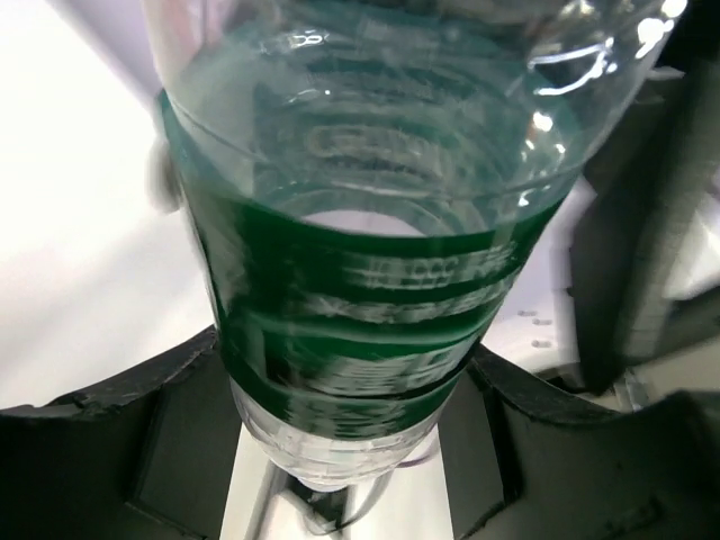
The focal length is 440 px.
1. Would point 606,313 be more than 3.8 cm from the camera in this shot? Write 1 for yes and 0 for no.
1
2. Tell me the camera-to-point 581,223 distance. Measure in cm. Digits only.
11.6
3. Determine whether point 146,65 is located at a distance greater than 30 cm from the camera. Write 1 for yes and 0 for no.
1
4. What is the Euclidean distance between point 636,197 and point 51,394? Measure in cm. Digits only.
38.3
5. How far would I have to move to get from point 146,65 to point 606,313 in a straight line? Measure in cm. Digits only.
70.2
